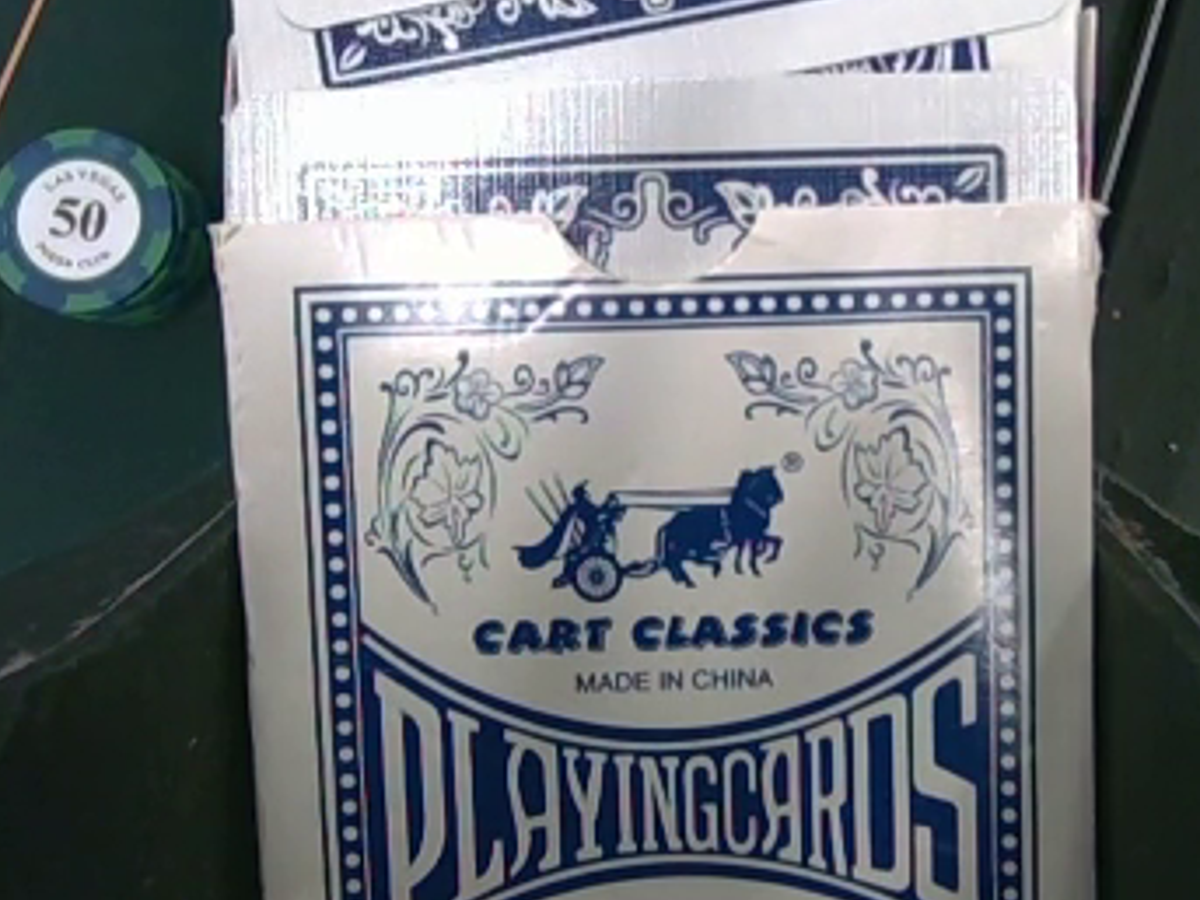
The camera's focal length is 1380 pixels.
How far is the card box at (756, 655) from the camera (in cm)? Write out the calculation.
True span ≈ 6.2 cm
Edges: (251, 658), (1088, 654)
Apparent span = √((1088 − 251)² + (658 − 654)²) = 837 px
Depth = focal length × true span ÷ apparent span = 1380 × 6.2 ÷ 837 = 10.2 cm
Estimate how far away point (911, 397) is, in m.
0.102
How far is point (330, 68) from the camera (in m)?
0.102
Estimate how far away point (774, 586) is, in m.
0.102
